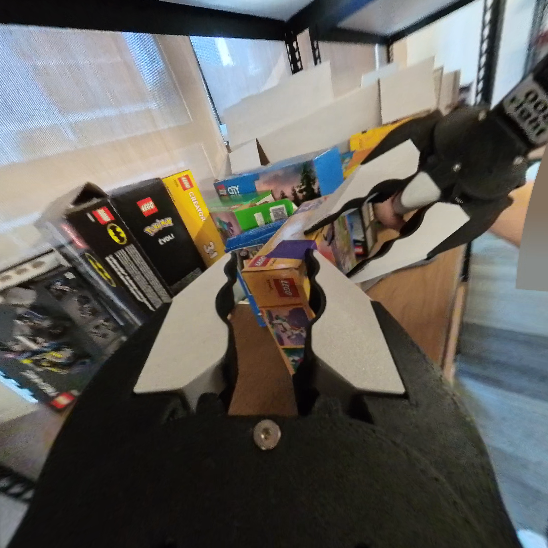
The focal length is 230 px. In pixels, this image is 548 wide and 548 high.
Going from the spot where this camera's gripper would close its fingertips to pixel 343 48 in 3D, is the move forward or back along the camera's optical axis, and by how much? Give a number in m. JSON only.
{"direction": "forward", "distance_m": 1.038}

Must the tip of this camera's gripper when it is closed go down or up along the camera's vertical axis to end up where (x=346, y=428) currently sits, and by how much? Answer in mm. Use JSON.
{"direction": "down", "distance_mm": 49}

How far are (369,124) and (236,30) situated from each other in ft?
1.74

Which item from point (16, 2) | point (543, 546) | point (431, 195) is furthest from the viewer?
point (543, 546)

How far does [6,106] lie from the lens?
0.40 metres

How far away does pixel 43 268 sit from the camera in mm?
339

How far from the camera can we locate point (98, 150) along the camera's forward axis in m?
0.51

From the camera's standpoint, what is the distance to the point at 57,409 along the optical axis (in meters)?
0.36

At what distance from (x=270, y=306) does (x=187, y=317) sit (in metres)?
0.09

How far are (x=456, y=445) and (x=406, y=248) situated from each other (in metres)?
0.14

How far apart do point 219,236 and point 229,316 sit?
0.502ft

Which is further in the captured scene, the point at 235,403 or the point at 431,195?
the point at 235,403

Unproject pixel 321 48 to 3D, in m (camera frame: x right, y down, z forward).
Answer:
(0.212, -1.008, 1.030)

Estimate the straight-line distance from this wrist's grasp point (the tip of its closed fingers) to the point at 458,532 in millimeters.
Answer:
132

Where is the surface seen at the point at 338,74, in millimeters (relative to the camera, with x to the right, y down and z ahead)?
(332, -1023, 1182)

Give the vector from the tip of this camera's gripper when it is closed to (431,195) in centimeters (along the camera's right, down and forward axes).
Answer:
(13.0, -5.0, 3.5)

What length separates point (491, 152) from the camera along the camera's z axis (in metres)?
0.17

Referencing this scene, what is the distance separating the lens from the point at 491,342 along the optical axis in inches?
55.70

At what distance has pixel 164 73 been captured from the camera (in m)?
0.59

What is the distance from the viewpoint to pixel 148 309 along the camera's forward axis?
11.77 inches

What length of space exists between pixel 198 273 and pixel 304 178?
22.6cm

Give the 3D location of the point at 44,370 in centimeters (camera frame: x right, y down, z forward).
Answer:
(-34.4, 14.5, 34.5)

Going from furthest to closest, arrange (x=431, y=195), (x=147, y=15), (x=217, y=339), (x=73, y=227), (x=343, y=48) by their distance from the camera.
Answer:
(x=343, y=48), (x=147, y=15), (x=73, y=227), (x=431, y=195), (x=217, y=339)

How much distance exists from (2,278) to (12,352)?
0.10 metres

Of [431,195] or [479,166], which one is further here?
[431,195]

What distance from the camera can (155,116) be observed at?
0.59 metres

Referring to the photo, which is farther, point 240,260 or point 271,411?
point 240,260
